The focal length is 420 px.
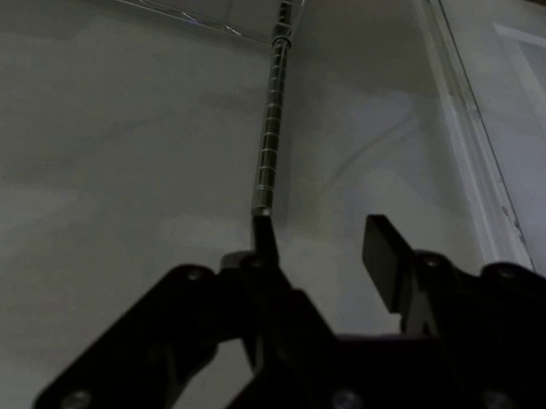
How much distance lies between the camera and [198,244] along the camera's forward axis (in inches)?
15.07

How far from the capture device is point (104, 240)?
358 mm

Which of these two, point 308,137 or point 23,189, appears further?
point 308,137

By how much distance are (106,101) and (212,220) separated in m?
0.177

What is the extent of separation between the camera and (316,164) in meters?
0.490

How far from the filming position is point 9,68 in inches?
16.71

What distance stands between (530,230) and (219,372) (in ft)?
1.410

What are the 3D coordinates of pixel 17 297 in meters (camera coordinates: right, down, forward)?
(-0.197, 0.072, 0.313)

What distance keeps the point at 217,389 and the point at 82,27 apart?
43.1 cm

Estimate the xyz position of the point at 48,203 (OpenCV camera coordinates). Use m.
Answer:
(-0.197, -0.001, 0.360)

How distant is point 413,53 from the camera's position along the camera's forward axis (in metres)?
0.692

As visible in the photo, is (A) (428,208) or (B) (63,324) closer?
(B) (63,324)

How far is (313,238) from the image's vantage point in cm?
43.2

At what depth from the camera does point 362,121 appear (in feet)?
1.832

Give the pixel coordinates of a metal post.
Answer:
(268,147)

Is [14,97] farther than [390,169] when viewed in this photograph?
No

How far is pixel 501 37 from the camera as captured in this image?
81.9cm

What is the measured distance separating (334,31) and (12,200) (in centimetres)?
51.3
